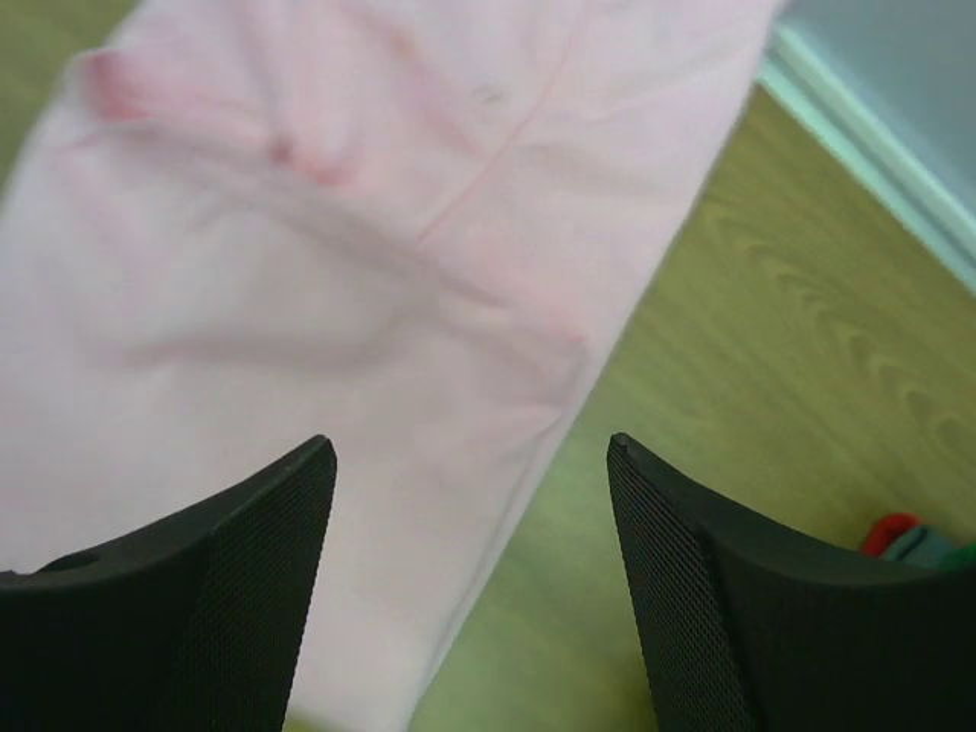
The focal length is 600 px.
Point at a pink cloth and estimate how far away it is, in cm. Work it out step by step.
Pixel: (377, 224)
Opposite edges: (49, 110), (590, 387)
Apparent size = √((590 − 49)² + (387 − 110)²) = 608 px
True size ≈ 25.2 cm
Distance = focal length × true size / apparent size = 600 × 25.2 / 608 = 24.9 cm
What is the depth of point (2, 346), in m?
0.24
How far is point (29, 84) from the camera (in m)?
0.24
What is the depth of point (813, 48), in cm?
27.6
